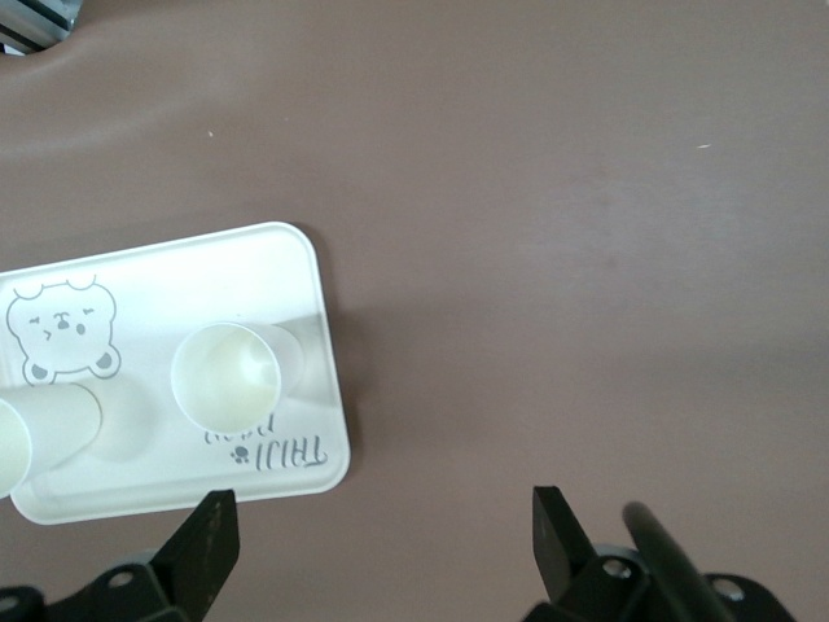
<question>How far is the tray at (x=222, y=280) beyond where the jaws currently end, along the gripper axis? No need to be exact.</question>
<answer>26 cm</answer>
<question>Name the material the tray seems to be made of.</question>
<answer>Probably plastic.</answer>
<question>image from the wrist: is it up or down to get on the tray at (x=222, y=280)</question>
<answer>up</answer>
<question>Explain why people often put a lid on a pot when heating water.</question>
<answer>A lid traps heat and steam, so the water boils faster and uses less energy.</answer>
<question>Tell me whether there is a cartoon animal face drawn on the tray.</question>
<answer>Yes, there is.</answer>
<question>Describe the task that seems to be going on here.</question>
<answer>A gripper seems to be handling white cups on or around a tray.</answer>
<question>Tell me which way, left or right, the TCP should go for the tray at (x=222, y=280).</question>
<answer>left</answer>
